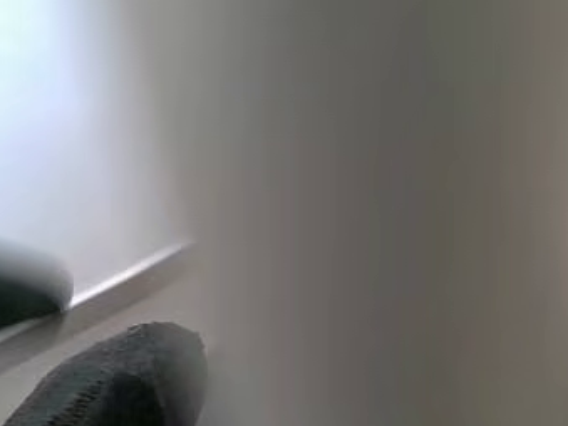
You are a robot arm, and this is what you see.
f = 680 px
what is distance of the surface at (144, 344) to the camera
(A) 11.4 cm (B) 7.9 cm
B
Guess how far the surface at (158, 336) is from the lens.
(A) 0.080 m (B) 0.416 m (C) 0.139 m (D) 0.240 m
A
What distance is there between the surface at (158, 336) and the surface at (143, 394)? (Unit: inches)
0.3 in
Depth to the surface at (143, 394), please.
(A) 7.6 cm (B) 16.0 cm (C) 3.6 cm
A
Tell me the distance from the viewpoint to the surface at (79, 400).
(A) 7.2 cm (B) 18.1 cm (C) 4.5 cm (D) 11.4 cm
A
